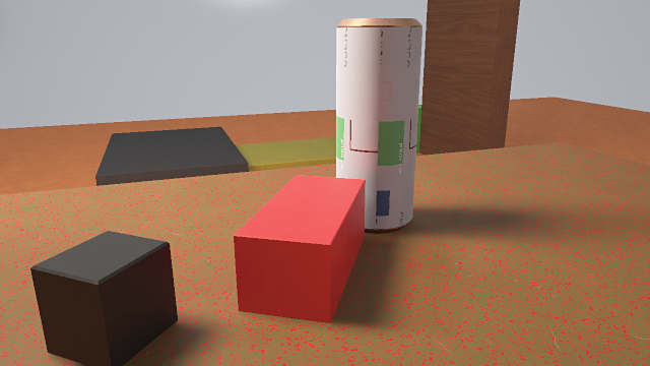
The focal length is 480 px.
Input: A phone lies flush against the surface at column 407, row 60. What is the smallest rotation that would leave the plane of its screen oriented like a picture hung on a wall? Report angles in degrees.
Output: 0 degrees
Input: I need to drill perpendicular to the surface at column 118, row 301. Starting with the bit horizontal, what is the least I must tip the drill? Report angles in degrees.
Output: 0 degrees
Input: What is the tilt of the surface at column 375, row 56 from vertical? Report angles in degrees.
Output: 0 degrees
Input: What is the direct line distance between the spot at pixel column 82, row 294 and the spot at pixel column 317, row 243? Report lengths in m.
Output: 0.093 m
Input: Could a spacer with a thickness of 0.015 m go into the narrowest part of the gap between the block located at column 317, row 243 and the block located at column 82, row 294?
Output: Yes
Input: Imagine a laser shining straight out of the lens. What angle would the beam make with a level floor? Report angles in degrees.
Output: 17 degrees
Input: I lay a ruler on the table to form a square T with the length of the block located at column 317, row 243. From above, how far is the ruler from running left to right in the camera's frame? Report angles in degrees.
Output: 13 degrees
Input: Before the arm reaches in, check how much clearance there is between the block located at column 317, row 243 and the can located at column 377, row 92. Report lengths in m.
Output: 0.005 m
